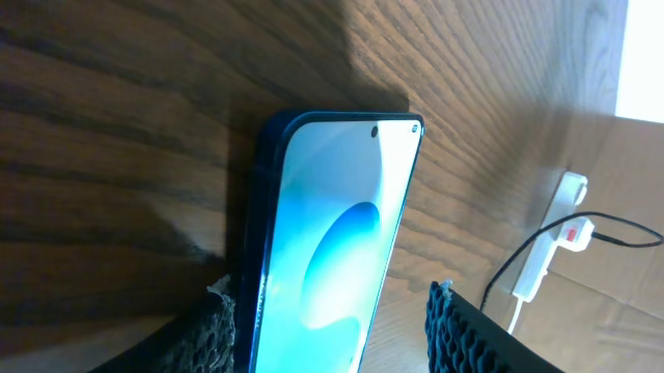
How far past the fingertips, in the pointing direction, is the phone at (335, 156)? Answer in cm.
1.7 cm.
